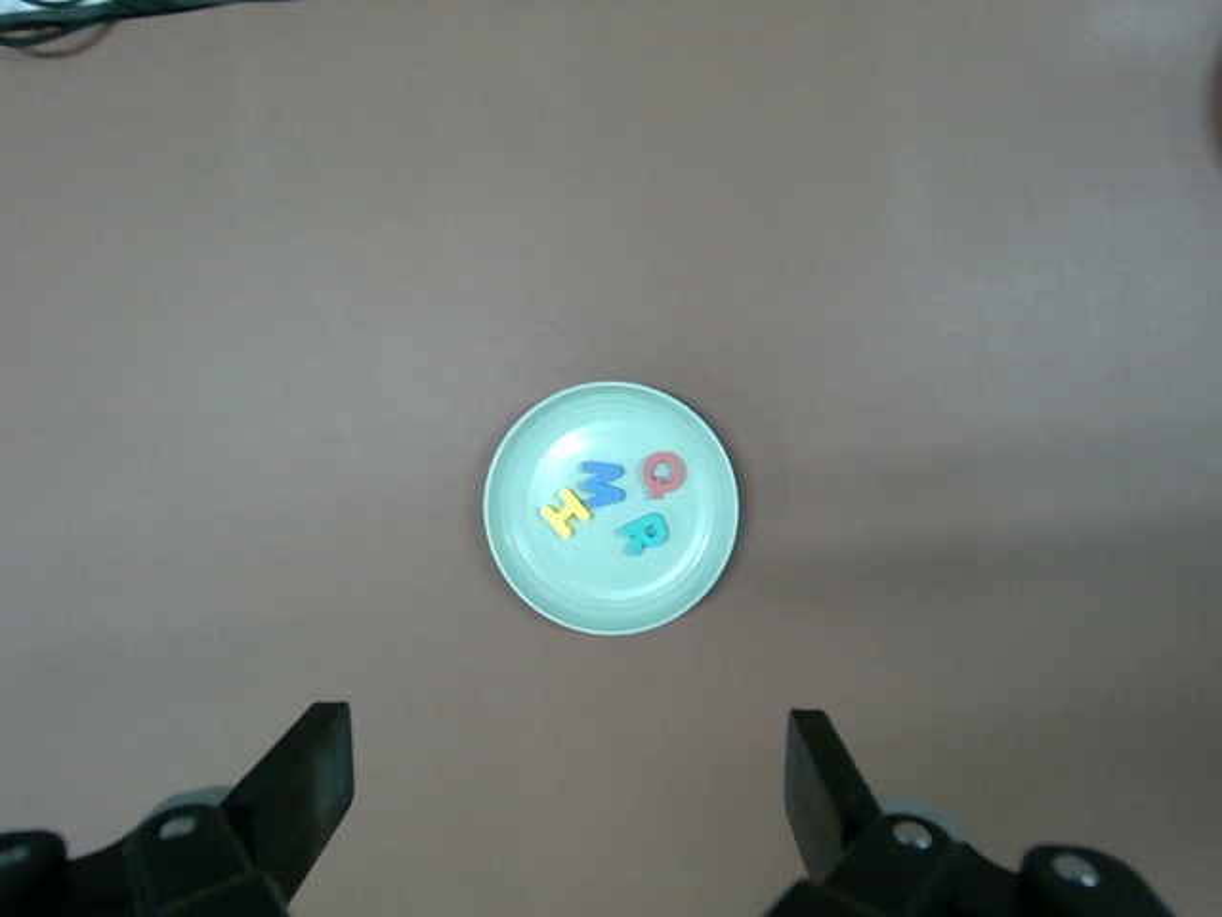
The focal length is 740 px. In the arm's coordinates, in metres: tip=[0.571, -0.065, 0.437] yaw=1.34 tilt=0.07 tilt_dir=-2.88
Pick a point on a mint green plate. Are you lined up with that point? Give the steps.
Mint green plate: at (646, 545)
Where the gripper would land: (623, 529)
Gap right in the picture ≈ 0.018 m
Gap up in the picture ≈ -0.013 m
Picture right, in the arm's axes = (cos(yaw), sin(yaw)) = (cos(1.34), sin(1.34)) = (0.229, 0.973)
Picture up, in the arm's axes = (-sin(yaw), cos(yaw)) = (-0.973, 0.229)
Move = gap right * picture right + gap up * picture up = 0.018 * (0.229, 0.973) + (-0.013) * (-0.973, 0.229) = (0.017, 0.015) m
Target = tip + move = (0.571, -0.065) + (0.017, 0.015) = (0.588, -0.050) m
Length of the move = sqrt(0.017^2 + 0.015^2) = 0.023 m
Lined up (within 0.02 m)? 0.023 >= 0.02, so no
